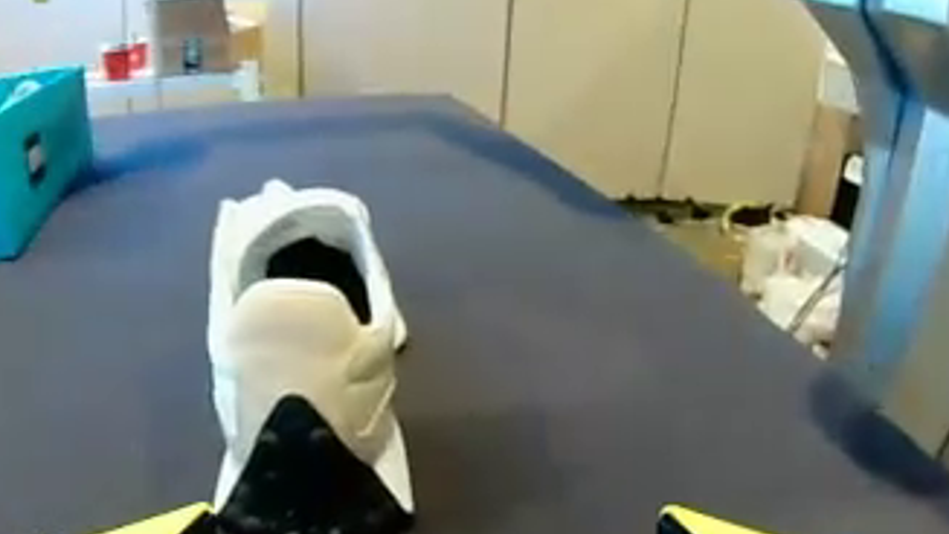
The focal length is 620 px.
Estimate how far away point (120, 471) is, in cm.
28.3
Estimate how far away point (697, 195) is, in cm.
272.4
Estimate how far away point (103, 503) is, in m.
0.261
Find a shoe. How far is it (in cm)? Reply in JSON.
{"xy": [300, 361], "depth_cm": 22.1}
